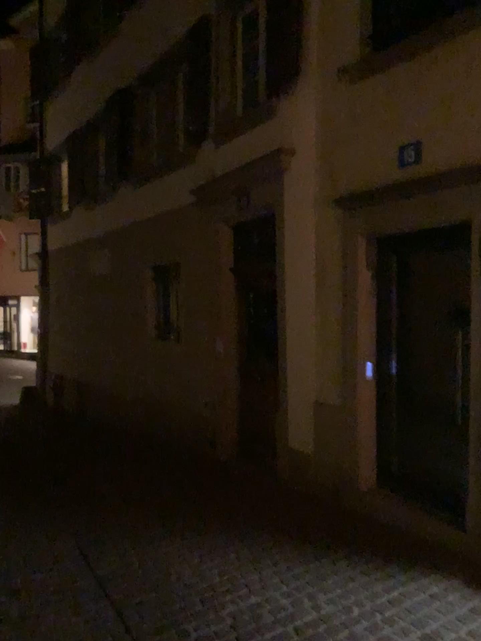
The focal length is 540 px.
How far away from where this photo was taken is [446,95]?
3.42 m

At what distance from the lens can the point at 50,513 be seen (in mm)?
4500

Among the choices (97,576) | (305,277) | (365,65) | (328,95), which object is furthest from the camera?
(305,277)

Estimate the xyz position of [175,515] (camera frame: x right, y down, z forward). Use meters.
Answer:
(-0.52, 1.64, 4.36)

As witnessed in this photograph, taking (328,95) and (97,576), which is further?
(328,95)

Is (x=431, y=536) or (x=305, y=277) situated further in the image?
(x=305, y=277)

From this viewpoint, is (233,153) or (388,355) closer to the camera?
(388,355)

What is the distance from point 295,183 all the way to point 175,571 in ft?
10.3

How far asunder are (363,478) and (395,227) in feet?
6.32

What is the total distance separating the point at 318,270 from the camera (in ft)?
14.4

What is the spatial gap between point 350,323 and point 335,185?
1096mm

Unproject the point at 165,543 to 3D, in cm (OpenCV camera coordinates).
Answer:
(-52, 163, 381)

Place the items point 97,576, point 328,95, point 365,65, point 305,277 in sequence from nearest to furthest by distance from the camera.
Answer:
point 97,576
point 365,65
point 328,95
point 305,277

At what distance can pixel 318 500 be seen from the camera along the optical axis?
173 inches

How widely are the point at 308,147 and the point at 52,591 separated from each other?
3727 mm

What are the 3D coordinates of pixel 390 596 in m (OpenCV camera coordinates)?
(0.82, 1.53, 2.92)

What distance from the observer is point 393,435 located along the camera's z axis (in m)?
4.02

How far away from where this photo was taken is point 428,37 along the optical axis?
11.5 feet

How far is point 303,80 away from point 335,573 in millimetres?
3654

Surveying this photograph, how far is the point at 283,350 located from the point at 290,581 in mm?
2049

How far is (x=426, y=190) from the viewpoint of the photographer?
3.56 metres

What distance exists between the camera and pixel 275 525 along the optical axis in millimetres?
3951

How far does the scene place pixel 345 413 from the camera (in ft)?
14.0
